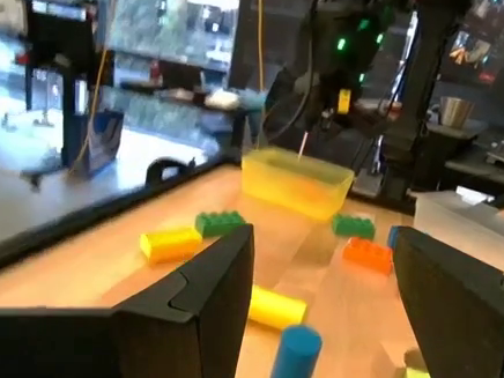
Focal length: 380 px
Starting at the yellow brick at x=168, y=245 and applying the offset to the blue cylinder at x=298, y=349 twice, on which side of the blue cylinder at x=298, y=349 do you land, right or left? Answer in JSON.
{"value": "right"}
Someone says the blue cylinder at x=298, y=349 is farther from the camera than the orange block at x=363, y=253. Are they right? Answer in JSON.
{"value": "no"}
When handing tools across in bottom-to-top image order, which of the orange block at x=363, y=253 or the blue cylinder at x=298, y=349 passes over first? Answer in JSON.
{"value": "the blue cylinder"}
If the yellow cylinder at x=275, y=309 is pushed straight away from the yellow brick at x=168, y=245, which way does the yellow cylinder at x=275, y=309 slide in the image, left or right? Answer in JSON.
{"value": "right"}
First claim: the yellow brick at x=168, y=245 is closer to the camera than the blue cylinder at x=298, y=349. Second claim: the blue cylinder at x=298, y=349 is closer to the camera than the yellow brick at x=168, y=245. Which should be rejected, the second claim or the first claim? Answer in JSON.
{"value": "the first claim"}
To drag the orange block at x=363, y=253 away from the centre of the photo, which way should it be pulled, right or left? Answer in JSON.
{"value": "right"}
